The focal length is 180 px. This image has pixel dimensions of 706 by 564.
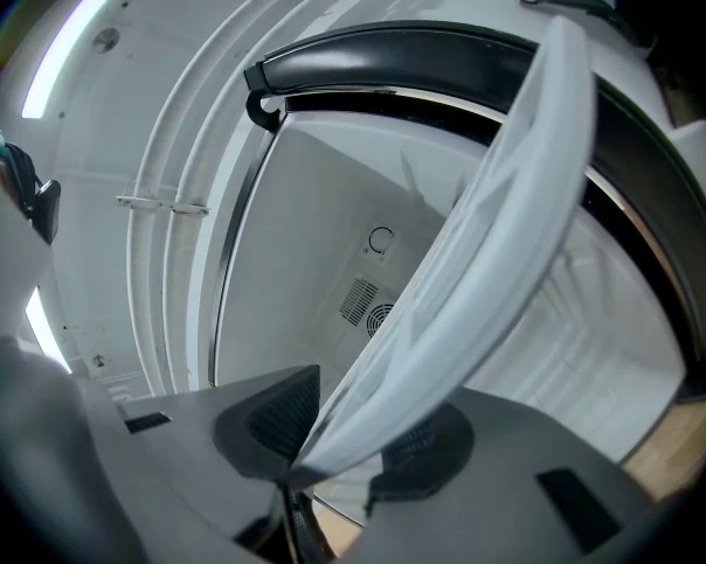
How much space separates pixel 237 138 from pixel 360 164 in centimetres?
91.4

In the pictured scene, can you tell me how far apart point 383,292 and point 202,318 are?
1.255 metres

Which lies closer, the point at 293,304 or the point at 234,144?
the point at 293,304

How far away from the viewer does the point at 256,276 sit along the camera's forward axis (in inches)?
7.25

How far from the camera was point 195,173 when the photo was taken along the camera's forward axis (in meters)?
0.528

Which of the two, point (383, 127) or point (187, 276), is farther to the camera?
point (187, 276)

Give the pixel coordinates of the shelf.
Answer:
(499, 245)

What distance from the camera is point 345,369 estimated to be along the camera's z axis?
1.146 feet

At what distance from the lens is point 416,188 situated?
13.9cm

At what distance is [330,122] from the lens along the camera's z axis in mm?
97

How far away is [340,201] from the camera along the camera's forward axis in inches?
8.72

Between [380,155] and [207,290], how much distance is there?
1.219m

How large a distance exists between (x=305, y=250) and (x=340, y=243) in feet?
0.259

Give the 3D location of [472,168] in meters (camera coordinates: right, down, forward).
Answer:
(0.063, -0.059, 0.073)

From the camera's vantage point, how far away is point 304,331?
36.1 centimetres

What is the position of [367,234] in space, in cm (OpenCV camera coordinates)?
(2.6, -8.5, 30.5)

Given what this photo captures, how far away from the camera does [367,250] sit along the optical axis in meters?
0.309

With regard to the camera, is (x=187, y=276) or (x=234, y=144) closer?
(x=234, y=144)
